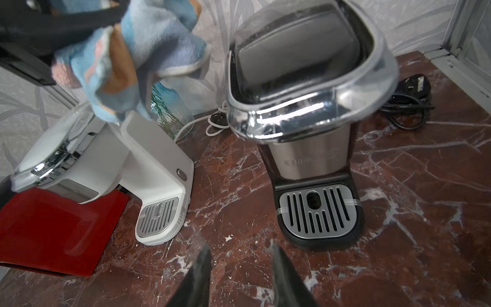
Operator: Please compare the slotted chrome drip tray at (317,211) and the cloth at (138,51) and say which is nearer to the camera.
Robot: I'd say the cloth.
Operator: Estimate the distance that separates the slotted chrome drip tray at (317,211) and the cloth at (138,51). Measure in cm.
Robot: 26.9 centimeters or so.
